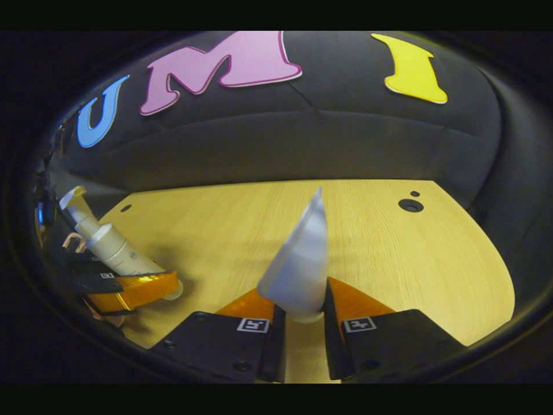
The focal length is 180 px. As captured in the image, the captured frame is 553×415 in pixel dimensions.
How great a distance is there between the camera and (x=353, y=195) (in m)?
0.34

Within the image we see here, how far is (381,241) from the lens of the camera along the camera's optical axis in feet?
0.72

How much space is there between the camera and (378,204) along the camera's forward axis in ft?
0.99

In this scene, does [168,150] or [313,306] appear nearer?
[313,306]

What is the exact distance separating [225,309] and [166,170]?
584 millimetres

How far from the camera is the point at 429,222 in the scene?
0.22 metres

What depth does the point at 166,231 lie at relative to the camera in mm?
350

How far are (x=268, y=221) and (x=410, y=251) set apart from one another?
245 millimetres

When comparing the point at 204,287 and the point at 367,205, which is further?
the point at 367,205

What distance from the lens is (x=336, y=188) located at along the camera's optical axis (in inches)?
15.07

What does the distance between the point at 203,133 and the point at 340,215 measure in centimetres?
39.0

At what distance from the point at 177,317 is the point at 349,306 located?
23.4 centimetres

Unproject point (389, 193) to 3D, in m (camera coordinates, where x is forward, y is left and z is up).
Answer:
(0.329, -0.250, 0.042)

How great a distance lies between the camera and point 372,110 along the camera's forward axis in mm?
263

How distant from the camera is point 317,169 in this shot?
418 mm

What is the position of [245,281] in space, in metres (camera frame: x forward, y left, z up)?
(0.209, 0.044, -0.109)

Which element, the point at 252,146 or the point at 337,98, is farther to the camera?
the point at 252,146

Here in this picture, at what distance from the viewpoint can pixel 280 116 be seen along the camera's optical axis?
321 mm

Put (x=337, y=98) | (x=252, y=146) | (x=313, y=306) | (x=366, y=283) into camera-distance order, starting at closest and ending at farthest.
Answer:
(x=313, y=306) < (x=366, y=283) < (x=337, y=98) < (x=252, y=146)

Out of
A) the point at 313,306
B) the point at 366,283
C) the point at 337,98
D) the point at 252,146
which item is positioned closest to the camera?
the point at 313,306

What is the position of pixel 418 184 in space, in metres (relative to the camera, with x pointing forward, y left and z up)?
(0.336, -0.365, 0.080)

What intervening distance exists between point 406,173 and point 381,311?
1.449ft

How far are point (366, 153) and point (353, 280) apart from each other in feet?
1.06
